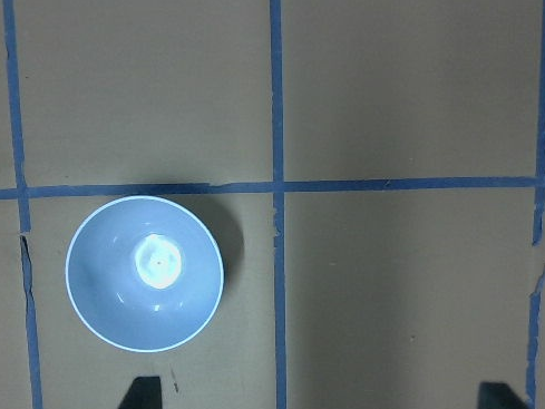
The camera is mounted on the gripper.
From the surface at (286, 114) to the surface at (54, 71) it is 0.22 m.
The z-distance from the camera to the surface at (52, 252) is 0.49 m.
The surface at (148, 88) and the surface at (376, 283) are 0.28 m apart.
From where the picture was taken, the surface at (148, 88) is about 0.48 m away.
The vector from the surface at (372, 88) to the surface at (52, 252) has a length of 0.34 m.
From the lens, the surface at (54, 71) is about 0.48 m away.
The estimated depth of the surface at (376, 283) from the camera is 0.49 m.
